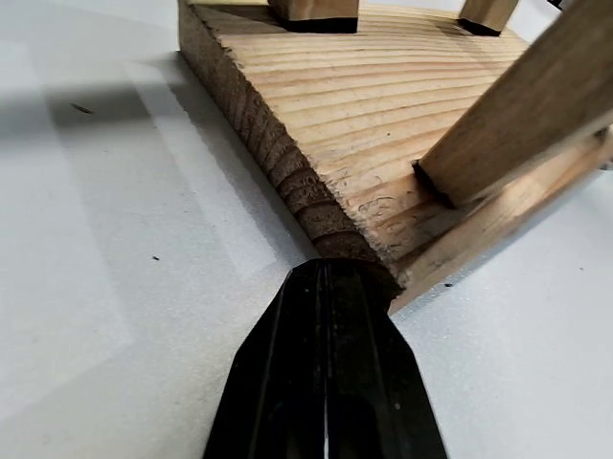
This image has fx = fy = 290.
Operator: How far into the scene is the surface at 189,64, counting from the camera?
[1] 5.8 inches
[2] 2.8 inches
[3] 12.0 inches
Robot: 1
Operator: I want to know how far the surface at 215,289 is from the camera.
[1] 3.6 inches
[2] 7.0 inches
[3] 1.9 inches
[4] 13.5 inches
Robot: 1
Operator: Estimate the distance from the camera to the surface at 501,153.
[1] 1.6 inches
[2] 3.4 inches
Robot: 2
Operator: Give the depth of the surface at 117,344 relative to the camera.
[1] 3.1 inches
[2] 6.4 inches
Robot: 1
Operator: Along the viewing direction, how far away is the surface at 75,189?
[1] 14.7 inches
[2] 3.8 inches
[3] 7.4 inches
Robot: 2
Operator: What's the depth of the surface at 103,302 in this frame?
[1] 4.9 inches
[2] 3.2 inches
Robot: 2
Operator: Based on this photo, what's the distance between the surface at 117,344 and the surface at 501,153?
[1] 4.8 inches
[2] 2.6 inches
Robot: 1
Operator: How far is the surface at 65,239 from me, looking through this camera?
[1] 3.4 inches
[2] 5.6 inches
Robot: 1
